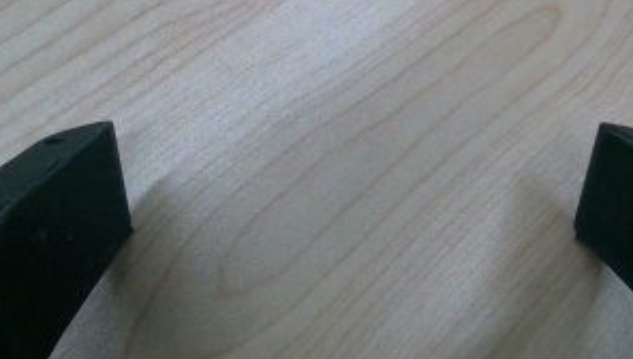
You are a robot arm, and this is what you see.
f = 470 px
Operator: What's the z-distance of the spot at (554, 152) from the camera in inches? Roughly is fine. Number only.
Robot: 4
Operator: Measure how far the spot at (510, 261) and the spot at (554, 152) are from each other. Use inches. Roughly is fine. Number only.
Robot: 1
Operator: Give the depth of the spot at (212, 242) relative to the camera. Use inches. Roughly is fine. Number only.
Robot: 4
